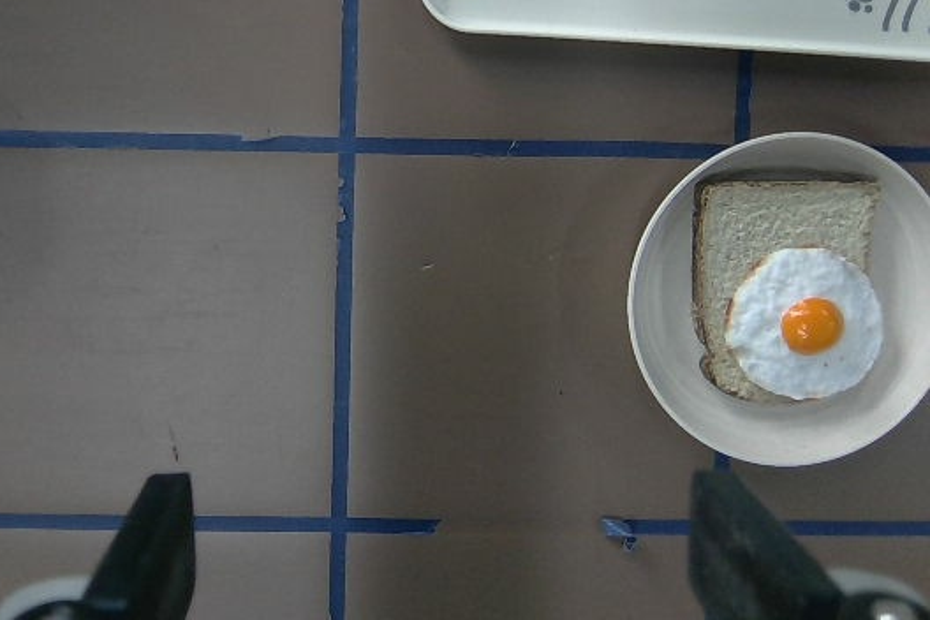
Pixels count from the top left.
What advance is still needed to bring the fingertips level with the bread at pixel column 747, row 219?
~0.324 m
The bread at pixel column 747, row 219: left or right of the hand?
right
